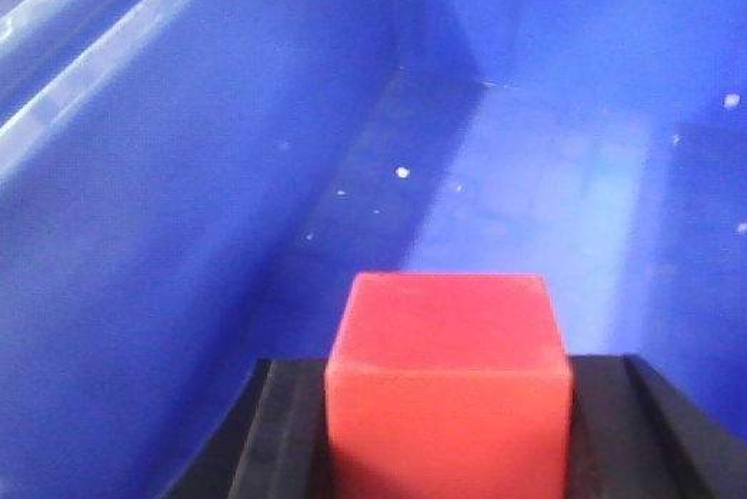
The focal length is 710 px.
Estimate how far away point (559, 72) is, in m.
0.46
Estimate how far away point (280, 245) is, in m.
0.38
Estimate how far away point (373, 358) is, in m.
0.10
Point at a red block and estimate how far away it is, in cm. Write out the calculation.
Position in the image: (450, 376)
Opposite edges: (328, 417), (568, 419)
Apparent size = √((568 - 328)² + (419 - 417)²) = 240 px
Actual size ≈ 3.3 cm
Depth = focal length · actual size / apparent size = 710 · 3.3 / 240 = 9.8 cm
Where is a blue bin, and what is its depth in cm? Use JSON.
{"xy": [632, 97], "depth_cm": 45.9}
